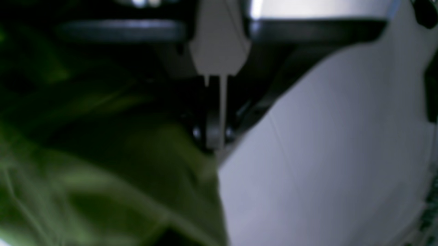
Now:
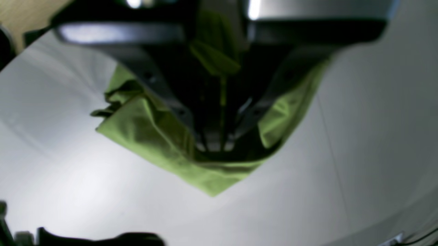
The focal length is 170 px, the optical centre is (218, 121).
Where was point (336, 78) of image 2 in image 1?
[284, 96]
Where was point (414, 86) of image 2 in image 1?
[352, 100]
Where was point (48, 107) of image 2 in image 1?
out of view
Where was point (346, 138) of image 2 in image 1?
[307, 162]
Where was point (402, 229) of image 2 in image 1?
out of view
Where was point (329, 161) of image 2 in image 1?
[298, 193]
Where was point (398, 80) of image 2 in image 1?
[337, 95]
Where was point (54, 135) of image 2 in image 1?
out of view
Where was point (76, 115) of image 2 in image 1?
out of view
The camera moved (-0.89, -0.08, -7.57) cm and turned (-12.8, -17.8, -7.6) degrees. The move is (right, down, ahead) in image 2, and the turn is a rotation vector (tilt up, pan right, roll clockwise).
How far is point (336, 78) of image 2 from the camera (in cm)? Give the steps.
Same point in image 1: (284, 96)
Lens distortion: too large to triangulate
Depth by eye ≈ 25.2 cm
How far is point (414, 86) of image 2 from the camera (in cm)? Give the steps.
Same point in image 1: (352, 100)
Lens distortion: too large to triangulate
Depth by eye ≈ 27.2 cm
